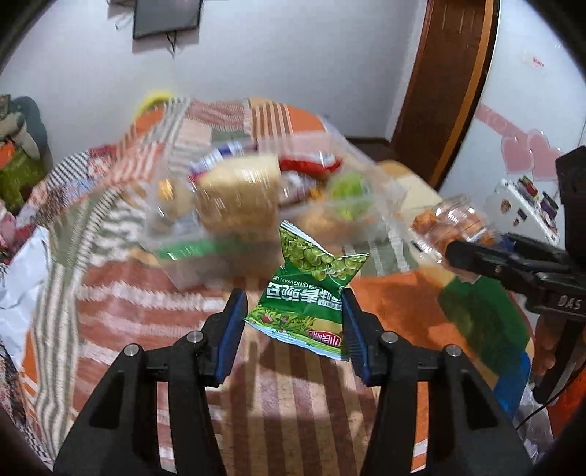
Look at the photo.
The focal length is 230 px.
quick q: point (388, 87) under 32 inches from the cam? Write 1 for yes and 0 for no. 0
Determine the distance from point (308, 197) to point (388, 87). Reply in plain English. The estimated distance from point (388, 87) to point (308, 197) is 87.6 inches.
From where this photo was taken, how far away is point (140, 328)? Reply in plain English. The distance from the camera to point (140, 328) comes out to 6.4 inches.
